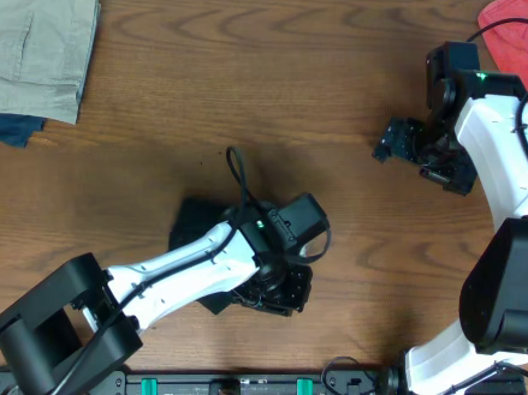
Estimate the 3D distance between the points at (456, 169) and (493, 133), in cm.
22.7
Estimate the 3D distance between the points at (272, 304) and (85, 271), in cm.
35.3
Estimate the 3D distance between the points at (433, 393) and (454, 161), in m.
0.308
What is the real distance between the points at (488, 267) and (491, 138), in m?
0.139
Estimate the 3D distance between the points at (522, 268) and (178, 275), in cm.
28.5
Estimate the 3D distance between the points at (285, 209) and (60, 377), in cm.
33.0
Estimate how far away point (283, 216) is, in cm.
65.5
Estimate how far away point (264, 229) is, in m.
0.603
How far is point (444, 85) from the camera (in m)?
0.609
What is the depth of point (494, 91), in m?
0.579
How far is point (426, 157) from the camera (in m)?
0.738
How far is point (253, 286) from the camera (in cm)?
70.9
